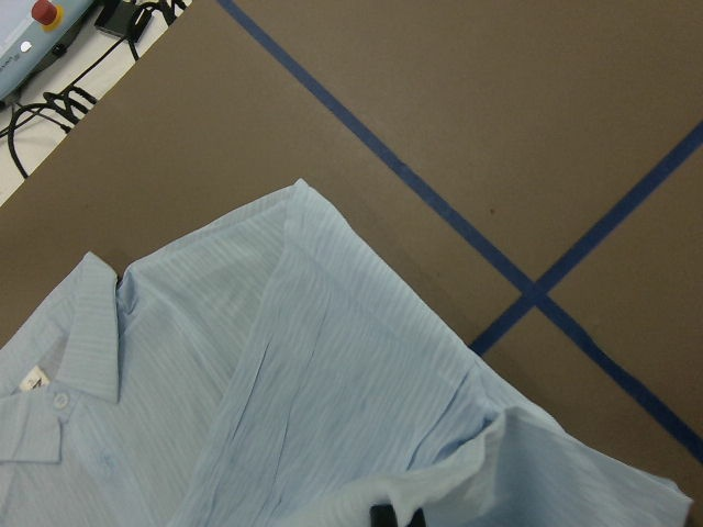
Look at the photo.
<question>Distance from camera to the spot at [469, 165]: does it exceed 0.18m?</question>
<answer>yes</answer>
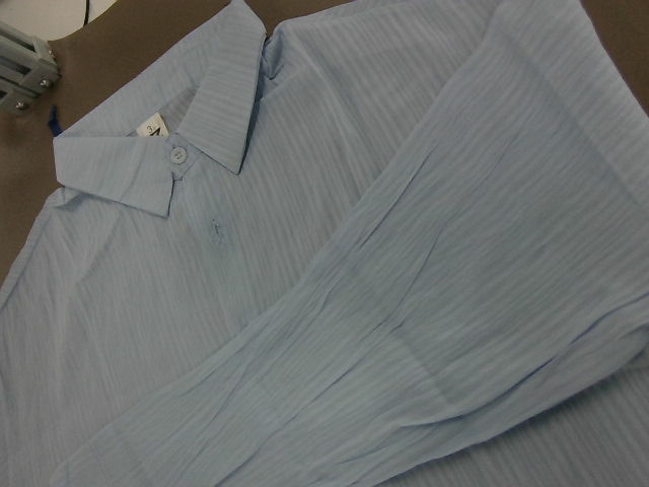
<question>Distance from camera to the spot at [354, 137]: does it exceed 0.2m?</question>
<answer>yes</answer>
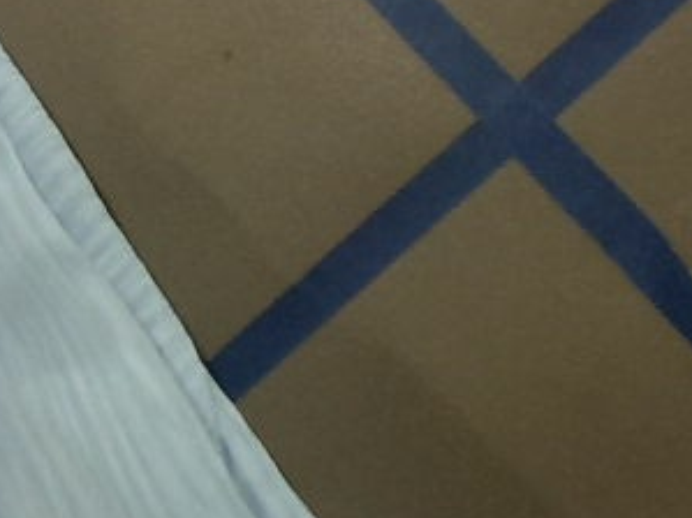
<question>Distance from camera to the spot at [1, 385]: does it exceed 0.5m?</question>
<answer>no</answer>
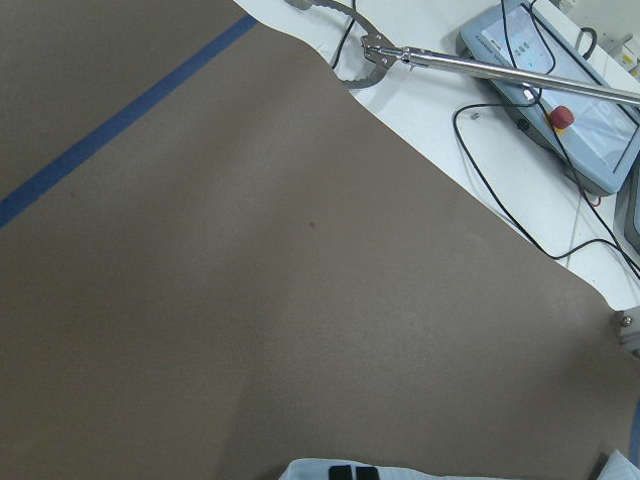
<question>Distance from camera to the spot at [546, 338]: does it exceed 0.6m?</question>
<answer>no</answer>
